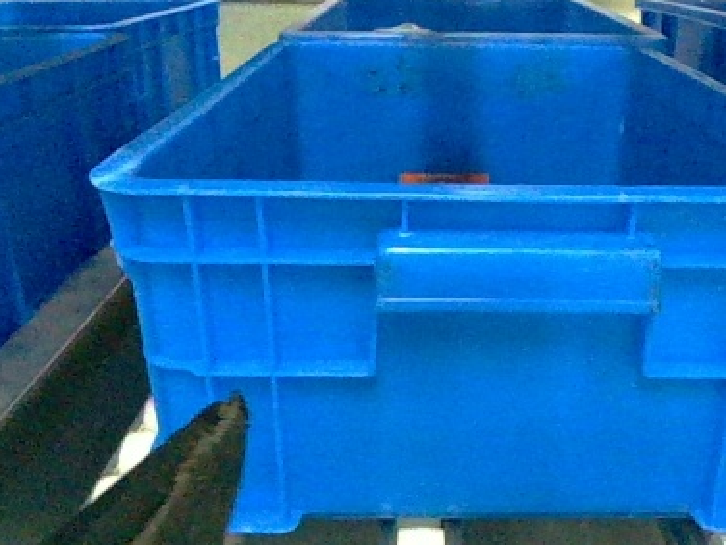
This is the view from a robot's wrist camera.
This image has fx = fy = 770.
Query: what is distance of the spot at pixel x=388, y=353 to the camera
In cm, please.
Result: Approximately 30.9 cm.
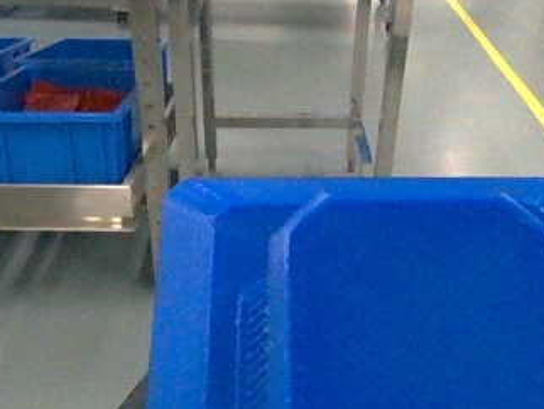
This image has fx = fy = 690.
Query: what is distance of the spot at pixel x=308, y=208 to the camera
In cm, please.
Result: Approximately 6.6 cm.
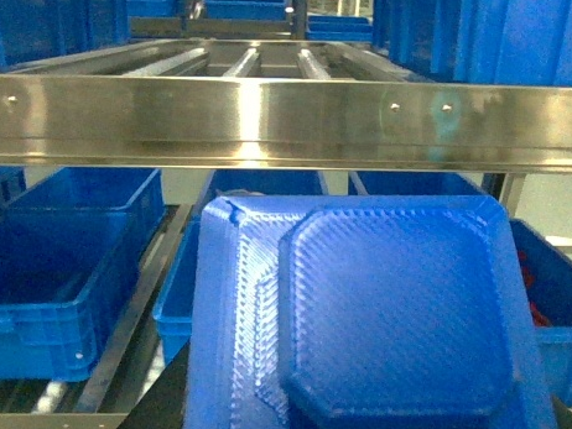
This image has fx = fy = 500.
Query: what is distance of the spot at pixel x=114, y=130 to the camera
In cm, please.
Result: Approximately 55.3 cm.
